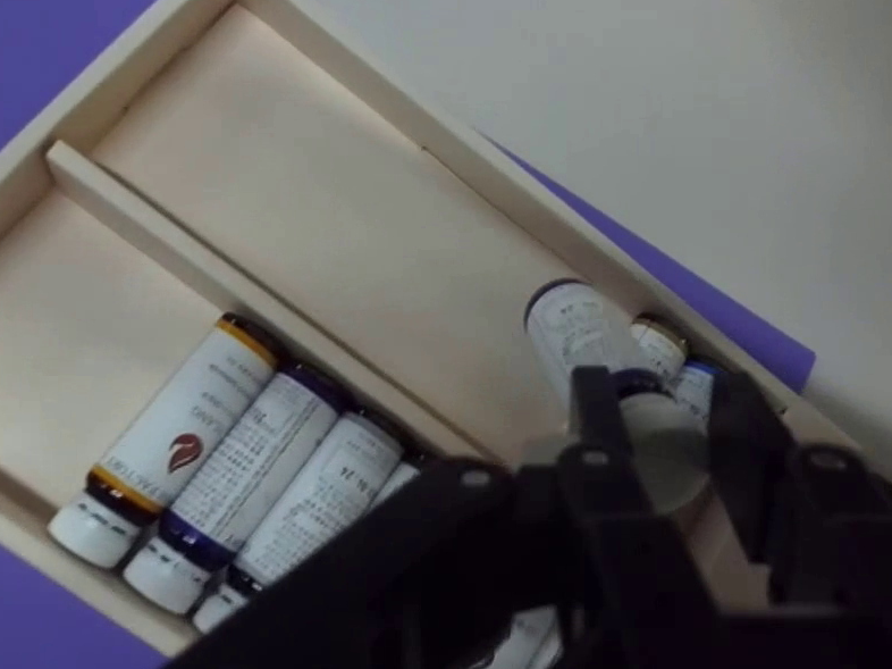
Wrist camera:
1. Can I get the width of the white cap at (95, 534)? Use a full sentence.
From the image, the width of the white cap at (95, 534) is estimated at 1.4 centimeters.
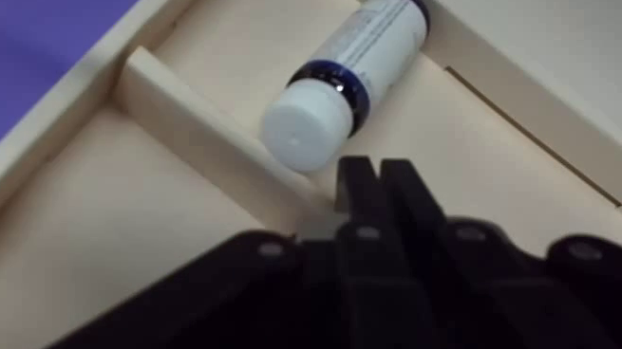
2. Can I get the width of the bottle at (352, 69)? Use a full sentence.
From the image, the width of the bottle at (352, 69) is estimated at 2.2 centimeters.
